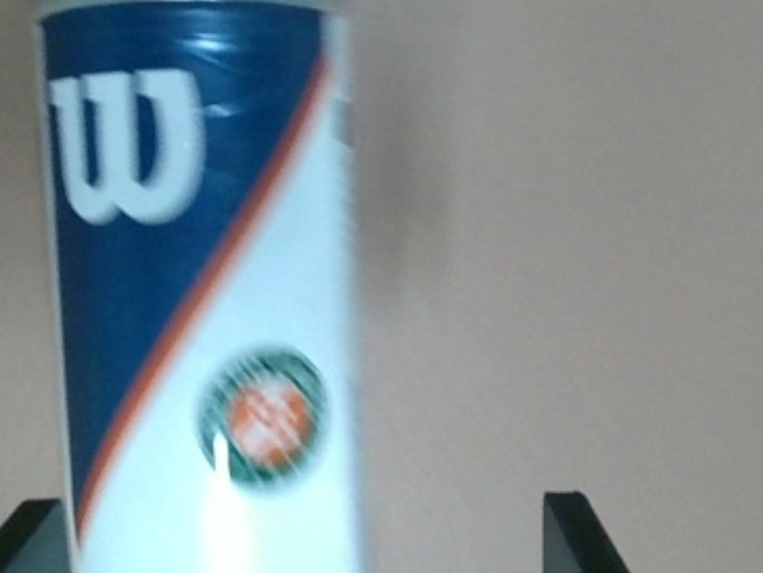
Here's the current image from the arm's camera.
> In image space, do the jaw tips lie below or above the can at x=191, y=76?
Below
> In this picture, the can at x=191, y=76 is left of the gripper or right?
Left
